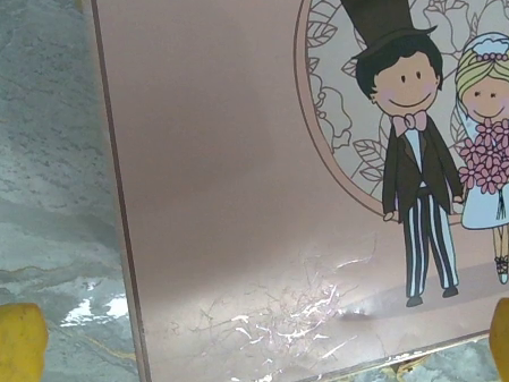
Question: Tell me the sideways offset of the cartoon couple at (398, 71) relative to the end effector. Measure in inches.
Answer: 1.8 inches to the right

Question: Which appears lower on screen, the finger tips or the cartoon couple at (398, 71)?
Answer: the finger tips

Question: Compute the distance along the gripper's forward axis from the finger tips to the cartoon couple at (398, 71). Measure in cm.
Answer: ~7.9 centimetres

